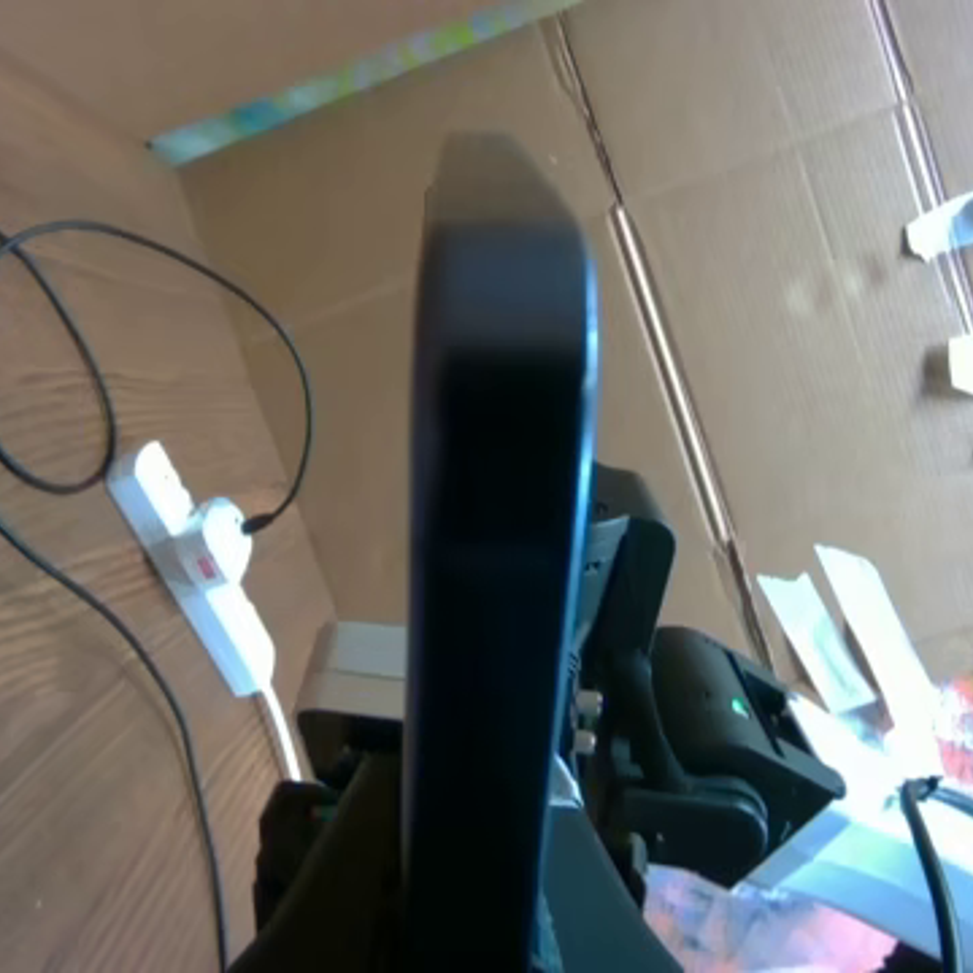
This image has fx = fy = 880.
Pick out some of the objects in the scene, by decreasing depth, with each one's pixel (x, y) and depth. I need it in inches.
1. brown cardboard sheet: [320, 214]; 39.1 in
2. white power plug: [204, 552]; 23.8 in

